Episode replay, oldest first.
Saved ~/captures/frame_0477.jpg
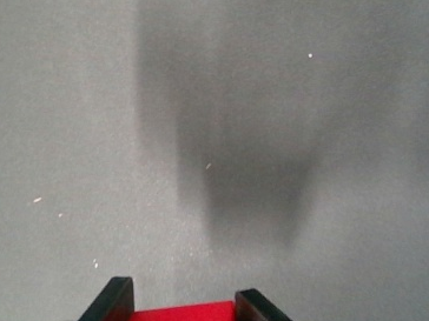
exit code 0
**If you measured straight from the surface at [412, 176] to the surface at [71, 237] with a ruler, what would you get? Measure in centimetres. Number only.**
15.3

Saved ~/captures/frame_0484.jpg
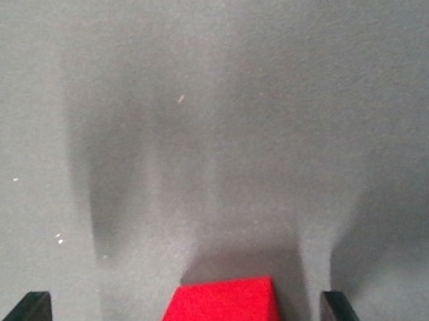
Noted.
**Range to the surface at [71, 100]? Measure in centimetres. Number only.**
16.3

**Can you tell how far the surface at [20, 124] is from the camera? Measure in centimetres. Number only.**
16.8

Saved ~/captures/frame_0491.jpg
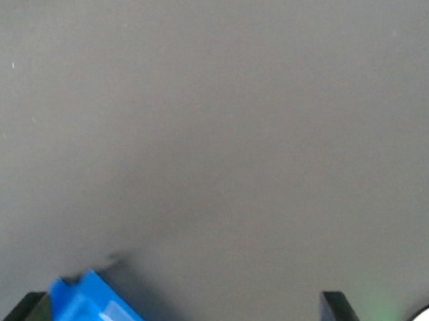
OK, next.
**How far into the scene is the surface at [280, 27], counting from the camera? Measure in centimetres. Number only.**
53.4

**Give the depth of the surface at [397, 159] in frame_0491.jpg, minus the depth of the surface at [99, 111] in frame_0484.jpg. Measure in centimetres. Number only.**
45.4

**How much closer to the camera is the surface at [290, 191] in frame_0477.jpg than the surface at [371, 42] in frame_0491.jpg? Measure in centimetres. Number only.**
35.4

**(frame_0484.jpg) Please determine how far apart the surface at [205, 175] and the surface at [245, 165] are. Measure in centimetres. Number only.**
1.5

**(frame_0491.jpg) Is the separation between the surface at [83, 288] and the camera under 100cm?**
Yes.

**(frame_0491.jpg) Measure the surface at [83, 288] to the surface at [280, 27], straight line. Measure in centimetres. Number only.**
41.2

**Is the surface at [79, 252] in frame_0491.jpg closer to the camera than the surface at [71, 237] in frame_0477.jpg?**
No.

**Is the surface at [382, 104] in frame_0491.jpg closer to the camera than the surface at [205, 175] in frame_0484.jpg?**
No.

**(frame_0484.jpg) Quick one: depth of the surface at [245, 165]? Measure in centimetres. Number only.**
15.7

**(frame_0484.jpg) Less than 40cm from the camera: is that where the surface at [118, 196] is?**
Yes.

